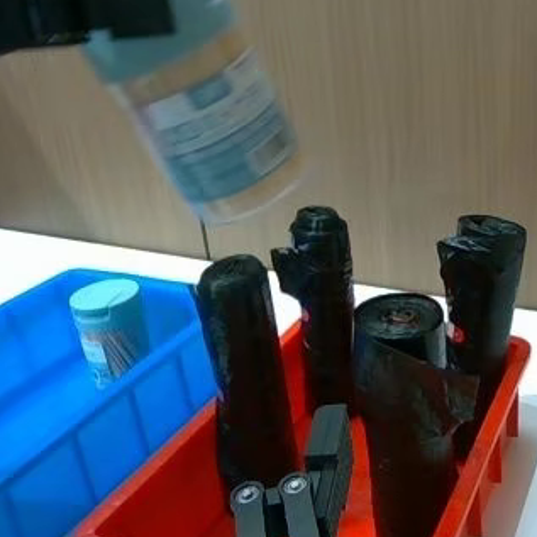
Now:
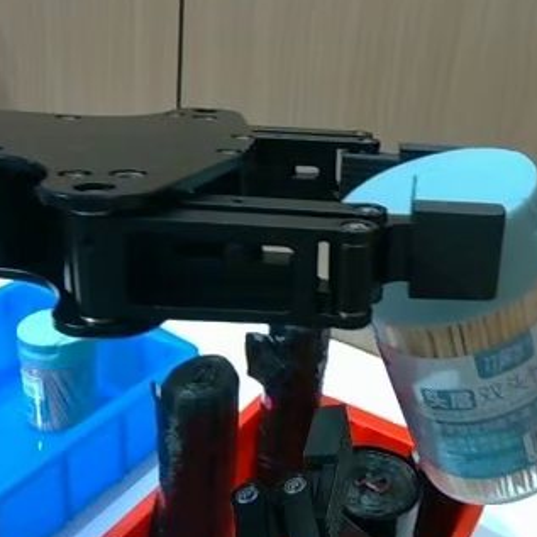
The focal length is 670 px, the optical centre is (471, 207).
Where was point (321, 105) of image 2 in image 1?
[308, 61]
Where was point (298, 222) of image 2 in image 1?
moved
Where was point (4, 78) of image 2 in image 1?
[19, 111]
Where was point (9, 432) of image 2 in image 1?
[81, 399]
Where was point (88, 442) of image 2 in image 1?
[150, 379]
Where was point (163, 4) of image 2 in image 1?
hidden
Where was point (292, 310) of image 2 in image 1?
moved
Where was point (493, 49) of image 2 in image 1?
out of view
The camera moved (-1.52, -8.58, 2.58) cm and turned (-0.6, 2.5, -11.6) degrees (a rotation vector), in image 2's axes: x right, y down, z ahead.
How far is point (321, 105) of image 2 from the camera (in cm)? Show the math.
Same point in image 1: (308, 61)
Lens distortion: small
Corrected for the turn = (308, 61) rotated by (0.6, -2.5, 11.6) degrees = (310, 19)
Disparity in y = 19 - 105 = -86 px
Pixels from centre = 19 - 207 = -188 px
Depth = (focal length * move down - pixels from centre * move ahead) / disparity = (670 * (-8.58) - (-188) * 2.58) / (-86) = (-5748.6 - (-485.04)) / (-86) = -5263.56 / (-86) = 61.2 cm
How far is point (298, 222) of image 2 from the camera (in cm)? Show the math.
Same point in image 1: it moved, so can't triangulate
Depth: about 11.9 cm
